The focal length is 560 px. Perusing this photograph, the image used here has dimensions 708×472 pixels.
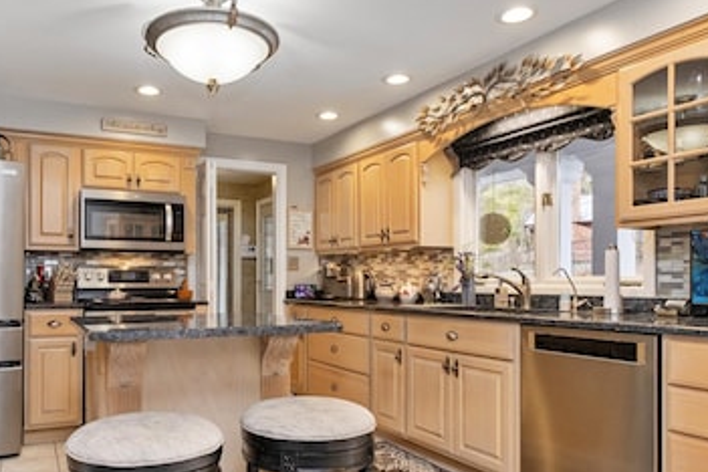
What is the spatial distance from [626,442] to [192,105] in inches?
138

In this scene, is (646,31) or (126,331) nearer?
(126,331)

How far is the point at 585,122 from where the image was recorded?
3.26 meters

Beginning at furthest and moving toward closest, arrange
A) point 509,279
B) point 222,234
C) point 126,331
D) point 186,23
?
point 222,234, point 509,279, point 186,23, point 126,331

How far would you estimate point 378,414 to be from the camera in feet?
12.2

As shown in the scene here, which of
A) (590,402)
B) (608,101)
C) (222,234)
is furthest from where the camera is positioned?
(222,234)

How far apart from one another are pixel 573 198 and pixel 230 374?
2382 millimetres

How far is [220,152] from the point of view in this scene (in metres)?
5.06

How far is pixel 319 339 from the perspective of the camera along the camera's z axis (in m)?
4.41

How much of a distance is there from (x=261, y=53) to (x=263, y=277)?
470cm

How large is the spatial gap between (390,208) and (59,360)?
2661mm

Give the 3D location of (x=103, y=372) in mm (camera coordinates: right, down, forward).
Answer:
(-922, 499, 1895)

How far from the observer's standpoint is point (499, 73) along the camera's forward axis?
11.8 feet

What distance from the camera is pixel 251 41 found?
7.16 feet

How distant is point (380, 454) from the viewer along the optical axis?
3410mm

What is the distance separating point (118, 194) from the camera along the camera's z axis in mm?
4016

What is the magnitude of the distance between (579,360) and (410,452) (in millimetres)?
1404

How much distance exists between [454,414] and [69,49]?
299 centimetres

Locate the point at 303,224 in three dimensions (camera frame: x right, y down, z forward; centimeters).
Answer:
(-52, -9, 539)

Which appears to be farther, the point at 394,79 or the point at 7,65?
the point at 394,79

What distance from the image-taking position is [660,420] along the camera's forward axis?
88.5 inches

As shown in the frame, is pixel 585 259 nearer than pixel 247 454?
No

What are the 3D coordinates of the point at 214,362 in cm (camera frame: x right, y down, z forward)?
(-57, 51, 215)
